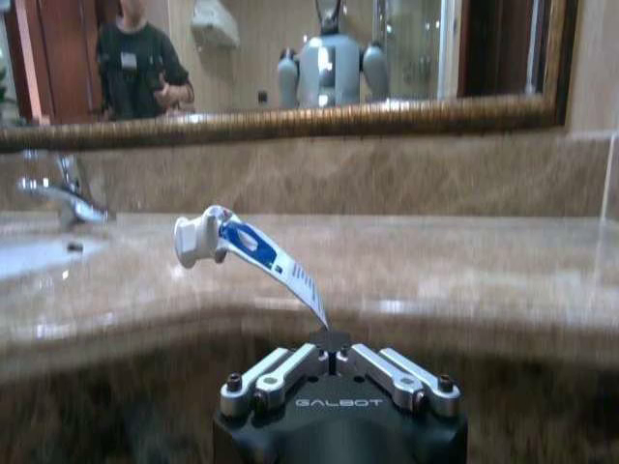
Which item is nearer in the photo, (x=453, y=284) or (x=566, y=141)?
(x=453, y=284)

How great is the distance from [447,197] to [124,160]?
2.547ft

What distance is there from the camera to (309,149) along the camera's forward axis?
0.695 meters

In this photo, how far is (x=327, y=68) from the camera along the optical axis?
4.464ft

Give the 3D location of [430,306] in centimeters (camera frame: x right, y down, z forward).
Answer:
(11.8, 5.1, 31.0)

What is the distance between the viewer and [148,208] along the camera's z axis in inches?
31.60

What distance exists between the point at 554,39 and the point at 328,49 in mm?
970

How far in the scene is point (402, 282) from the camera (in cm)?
36.0

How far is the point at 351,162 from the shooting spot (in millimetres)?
679

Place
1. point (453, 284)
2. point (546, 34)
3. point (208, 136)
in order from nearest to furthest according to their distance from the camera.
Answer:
point (453, 284)
point (546, 34)
point (208, 136)

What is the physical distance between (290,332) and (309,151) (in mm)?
454

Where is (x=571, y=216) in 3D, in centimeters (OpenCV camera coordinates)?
(50.4, -3.3, 60.6)

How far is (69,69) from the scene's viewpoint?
7.042 feet

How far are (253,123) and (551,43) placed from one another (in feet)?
1.913

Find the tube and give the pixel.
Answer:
[243, 245]

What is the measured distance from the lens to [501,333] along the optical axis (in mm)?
288

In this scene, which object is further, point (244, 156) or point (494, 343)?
point (244, 156)

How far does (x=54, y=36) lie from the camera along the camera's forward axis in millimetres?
2143
